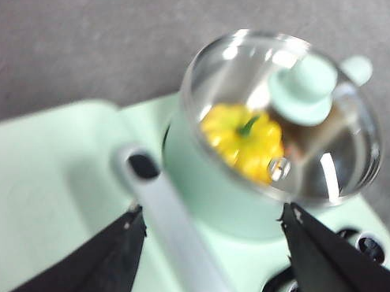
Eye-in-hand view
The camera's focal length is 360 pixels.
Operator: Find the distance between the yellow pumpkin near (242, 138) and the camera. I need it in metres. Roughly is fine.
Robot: roughly 0.29 metres
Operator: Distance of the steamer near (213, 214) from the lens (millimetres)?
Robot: roughly 278 millimetres
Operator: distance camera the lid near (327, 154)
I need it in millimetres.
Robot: roughly 312 millimetres
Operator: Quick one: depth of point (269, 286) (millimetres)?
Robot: roughly 281 millimetres
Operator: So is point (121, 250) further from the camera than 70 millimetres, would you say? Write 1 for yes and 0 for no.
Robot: 1
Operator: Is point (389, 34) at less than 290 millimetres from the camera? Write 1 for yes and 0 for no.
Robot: 0
